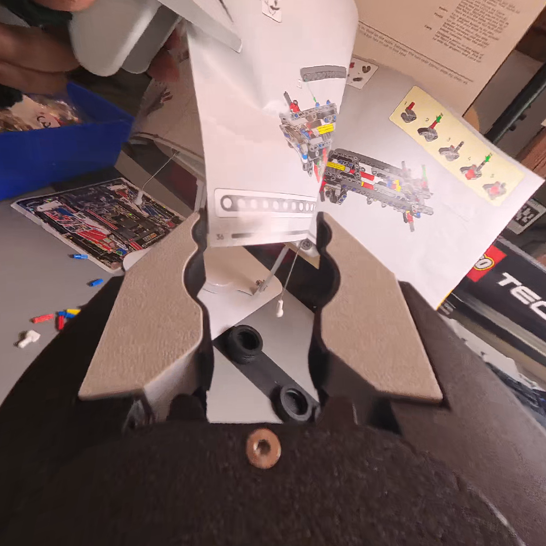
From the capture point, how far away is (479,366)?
0.07m

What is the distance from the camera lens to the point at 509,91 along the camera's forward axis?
12.672 feet

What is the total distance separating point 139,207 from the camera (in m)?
0.49

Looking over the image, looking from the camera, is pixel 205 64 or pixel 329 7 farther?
pixel 329 7

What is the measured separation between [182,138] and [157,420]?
0.892 ft

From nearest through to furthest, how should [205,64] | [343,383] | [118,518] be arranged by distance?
[118,518]
[343,383]
[205,64]

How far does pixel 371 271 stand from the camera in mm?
97

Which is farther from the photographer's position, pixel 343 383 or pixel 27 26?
pixel 27 26

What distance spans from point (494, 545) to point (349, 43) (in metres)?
0.23

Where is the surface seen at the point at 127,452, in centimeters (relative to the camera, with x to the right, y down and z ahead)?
(-2.4, 2.9, 5.2)

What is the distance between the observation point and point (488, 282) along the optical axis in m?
0.32

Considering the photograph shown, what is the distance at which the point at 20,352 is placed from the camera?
10.36 inches

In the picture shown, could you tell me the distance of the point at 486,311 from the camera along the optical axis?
322 millimetres

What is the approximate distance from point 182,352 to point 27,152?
42.7 centimetres

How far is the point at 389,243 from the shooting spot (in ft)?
0.96

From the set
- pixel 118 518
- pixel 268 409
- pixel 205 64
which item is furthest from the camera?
pixel 268 409

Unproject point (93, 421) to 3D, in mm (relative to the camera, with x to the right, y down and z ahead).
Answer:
(-34, 28, 59)

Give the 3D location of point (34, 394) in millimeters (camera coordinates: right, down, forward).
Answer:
(-49, 24, 63)

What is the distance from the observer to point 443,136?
278mm

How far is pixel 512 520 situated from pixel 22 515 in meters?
0.07

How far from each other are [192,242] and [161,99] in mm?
288

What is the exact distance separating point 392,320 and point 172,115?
0.995 ft
